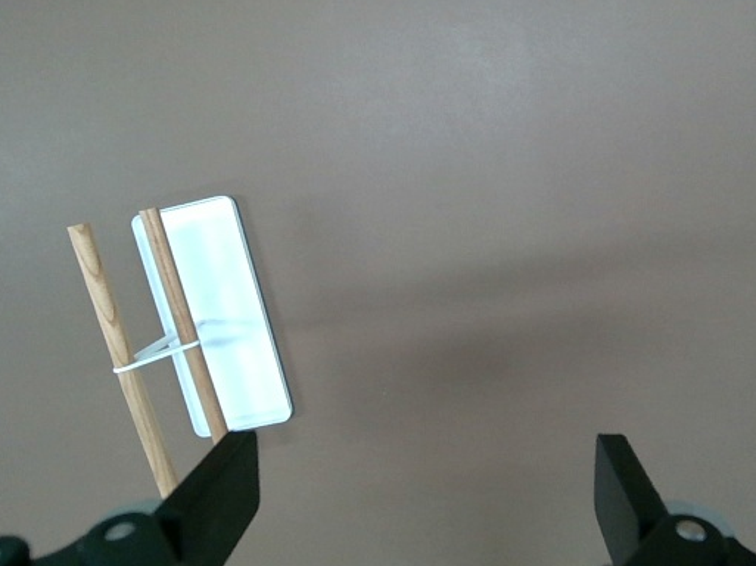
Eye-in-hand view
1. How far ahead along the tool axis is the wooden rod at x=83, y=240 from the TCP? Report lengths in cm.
27.9 cm
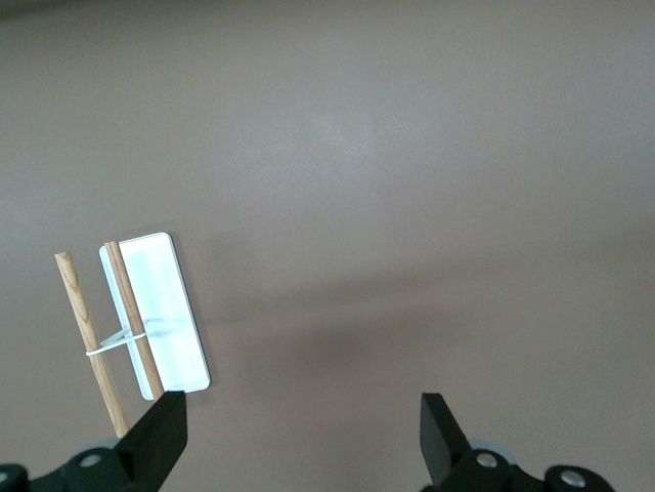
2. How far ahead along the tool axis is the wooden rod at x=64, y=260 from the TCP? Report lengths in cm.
28.0 cm
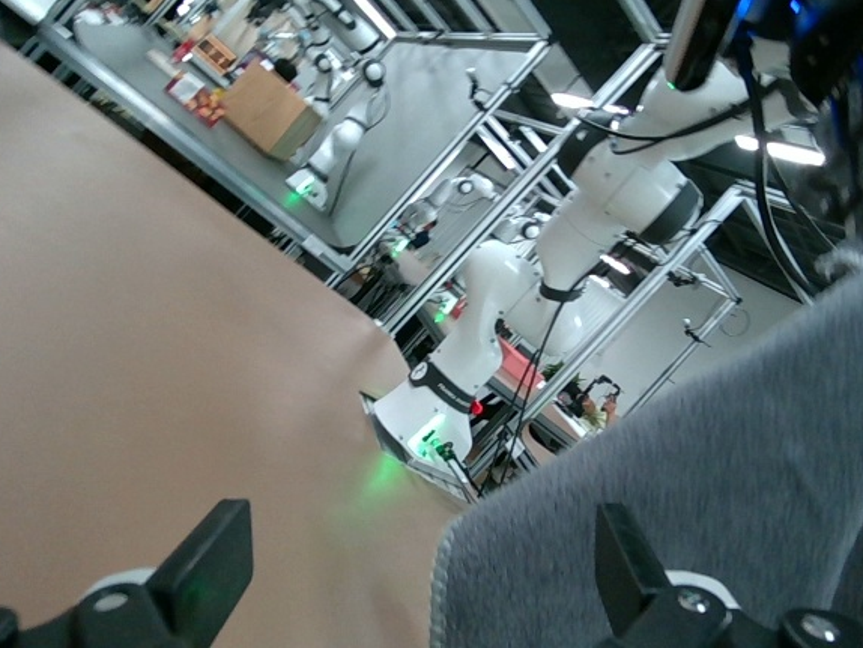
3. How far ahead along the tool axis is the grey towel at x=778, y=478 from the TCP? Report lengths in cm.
1.3 cm
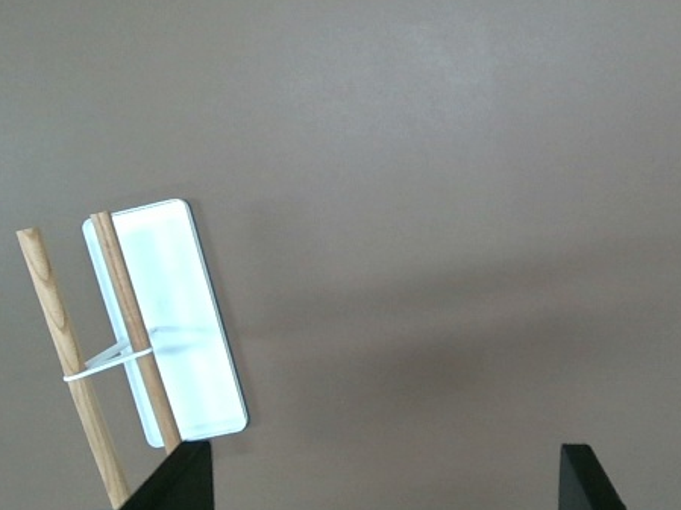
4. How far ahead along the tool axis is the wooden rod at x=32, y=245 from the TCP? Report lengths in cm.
27.9 cm
